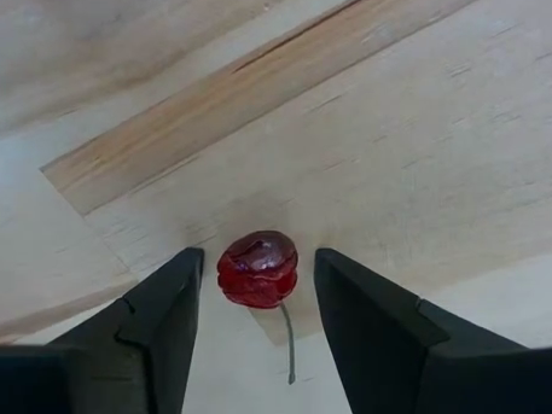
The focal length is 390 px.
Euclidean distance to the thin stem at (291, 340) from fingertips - 3 cm
